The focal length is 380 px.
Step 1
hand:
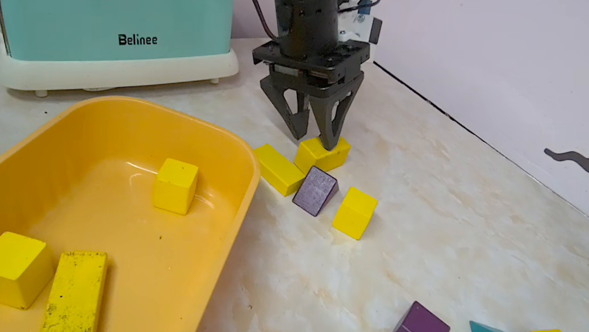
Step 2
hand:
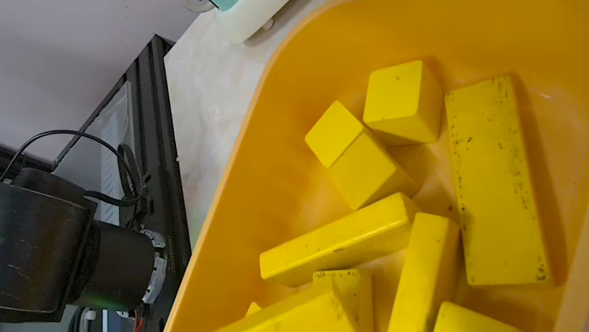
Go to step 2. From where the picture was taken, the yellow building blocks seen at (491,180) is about 17.1 cm away.
